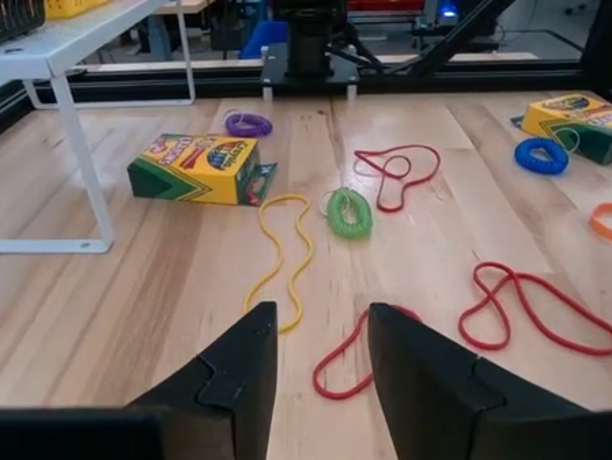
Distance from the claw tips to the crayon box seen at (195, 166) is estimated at 28.2 centimeters.
